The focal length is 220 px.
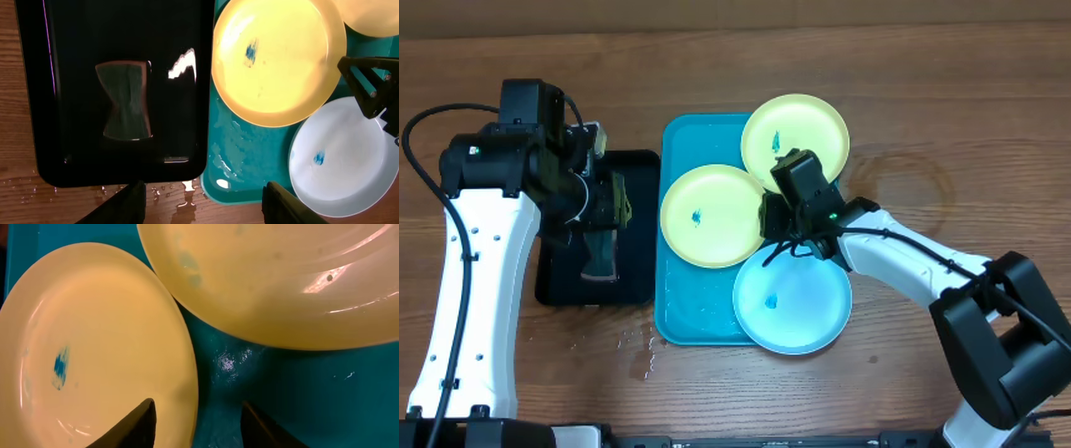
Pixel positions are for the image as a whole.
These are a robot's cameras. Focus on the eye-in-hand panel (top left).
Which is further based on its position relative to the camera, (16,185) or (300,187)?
(300,187)

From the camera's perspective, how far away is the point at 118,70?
0.237 meters

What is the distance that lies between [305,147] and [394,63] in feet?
0.498

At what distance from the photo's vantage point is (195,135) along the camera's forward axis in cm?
29.5

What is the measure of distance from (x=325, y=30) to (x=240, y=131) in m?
0.178

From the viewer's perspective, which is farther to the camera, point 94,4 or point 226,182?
point 226,182

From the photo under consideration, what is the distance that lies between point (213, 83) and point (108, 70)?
4.99 inches

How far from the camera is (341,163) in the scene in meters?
0.335

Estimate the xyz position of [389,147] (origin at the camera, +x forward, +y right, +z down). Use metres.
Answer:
(0.330, 0.301, 0.056)

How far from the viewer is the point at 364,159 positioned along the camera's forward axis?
0.338m

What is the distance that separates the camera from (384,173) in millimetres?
334

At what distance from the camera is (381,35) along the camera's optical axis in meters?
0.292

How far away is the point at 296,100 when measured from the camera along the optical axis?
0.307 metres

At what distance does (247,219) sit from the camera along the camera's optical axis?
0.347 metres

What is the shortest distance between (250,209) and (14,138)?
340mm

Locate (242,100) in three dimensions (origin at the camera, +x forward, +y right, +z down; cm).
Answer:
(29.3, 5.8, -1.5)

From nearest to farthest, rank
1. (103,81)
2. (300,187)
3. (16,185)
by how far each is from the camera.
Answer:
1. (103,81)
2. (16,185)
3. (300,187)
